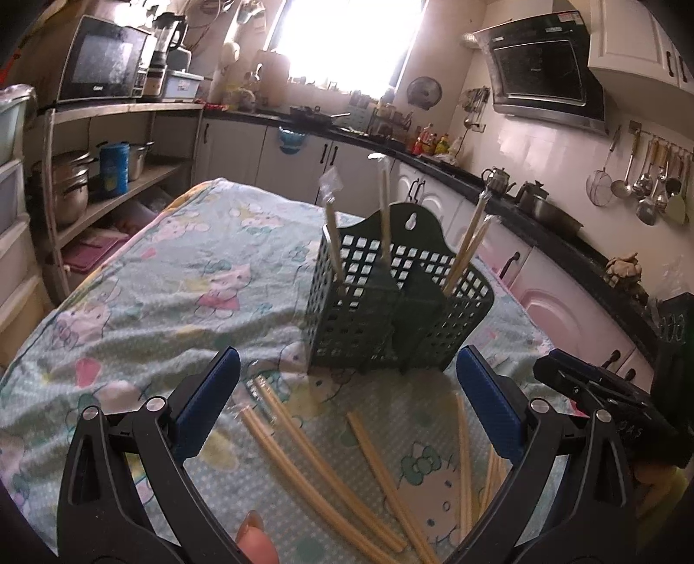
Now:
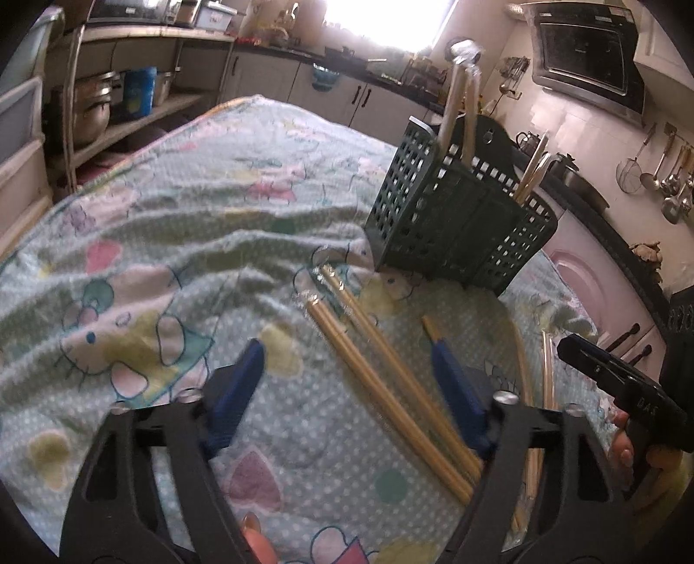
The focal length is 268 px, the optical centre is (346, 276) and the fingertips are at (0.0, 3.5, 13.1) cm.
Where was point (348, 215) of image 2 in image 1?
[286, 318]
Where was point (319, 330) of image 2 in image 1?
[250, 434]
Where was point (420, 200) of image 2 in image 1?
[330, 316]
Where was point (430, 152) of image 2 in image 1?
[329, 274]
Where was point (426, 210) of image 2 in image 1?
[339, 322]
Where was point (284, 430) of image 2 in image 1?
[224, 507]
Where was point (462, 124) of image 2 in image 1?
[378, 219]
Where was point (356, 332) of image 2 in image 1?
[281, 434]
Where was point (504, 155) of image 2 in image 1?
[432, 234]
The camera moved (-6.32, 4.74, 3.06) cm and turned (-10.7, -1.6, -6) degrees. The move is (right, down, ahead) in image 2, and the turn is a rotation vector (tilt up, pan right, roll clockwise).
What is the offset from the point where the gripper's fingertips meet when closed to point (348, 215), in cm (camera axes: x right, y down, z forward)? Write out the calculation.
Same point in image 1: (286, 318)
Lens distortion: small
Corrected for the turn = (286, 318) rotated by (10.7, 1.6, 6) degrees = (293, 262)
Parallax in x = 293 - 348 = -55 px
Pixels from centre = 293 - 346 = -53 px
Depth = (focal length * move right - pixels from centre * move ahead) / parallax = (268 * (-6.32) - (-53) * 3.06) / (-55) = (-1693.76 - (-162.18)) / (-55) = -1531.58 / (-55) = 27.8 cm
Right of the camera = (x - centre x) * depth / focal length = (348 - 346) * 27.8 / 268 = 0.2 cm
Down from the camera = (y - centre y) * depth / focal length = (215 - 276) * 27.8 / 268 = -6.3 cm
Offset = (right, down, depth) - fingertips = (0.2, -6.3, 27.8) - (0.0, 3.5, 13.1) = (0.2, -9.8, 14.7) cm
If I closed now, would that point be between the fingertips? no
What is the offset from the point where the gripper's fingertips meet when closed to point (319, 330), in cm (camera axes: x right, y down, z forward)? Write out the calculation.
Same point in image 1: (250, 434)
Lens distortion: too large to triangulate
Depth ~ 16.3 cm
Right of the camera = (x - centre x) * depth / focal length = (319 - 346) * 16.3 / 268 = -1.6 cm
Down from the camera = (y - centre y) * depth / focal length = (330 - 276) * 16.3 / 268 = 3.3 cm
Offset = (right, down, depth) - fingertips = (-1.6, 3.3, 16.3) - (0.0, 3.5, 13.1) = (-1.6, -0.2, 3.2) cm
If I closed now, would that point be between the fingertips? no
